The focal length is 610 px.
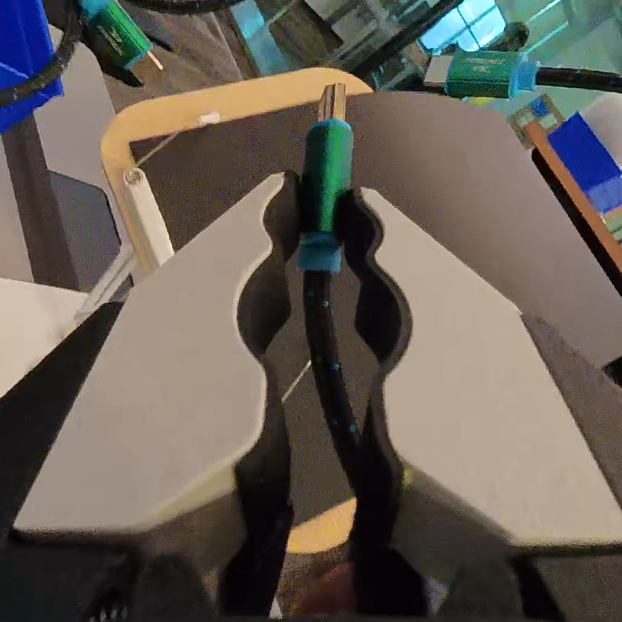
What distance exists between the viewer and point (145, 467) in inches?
2.86

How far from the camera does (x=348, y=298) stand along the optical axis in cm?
43.4

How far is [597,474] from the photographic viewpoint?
2.81 inches

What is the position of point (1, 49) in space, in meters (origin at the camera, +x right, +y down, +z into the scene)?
(-0.304, -0.260, 0.584)

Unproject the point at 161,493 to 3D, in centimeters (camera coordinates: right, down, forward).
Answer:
(-1.6, 1.9, 7.0)

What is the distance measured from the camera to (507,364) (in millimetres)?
85

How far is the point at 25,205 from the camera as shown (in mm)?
579

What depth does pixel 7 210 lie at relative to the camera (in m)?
0.557

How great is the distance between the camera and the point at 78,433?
0.251 ft

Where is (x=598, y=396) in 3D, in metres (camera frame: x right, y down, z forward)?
(0.037, 0.010, 0.081)

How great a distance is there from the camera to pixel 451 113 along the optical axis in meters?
0.571

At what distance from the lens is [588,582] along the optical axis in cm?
6.3
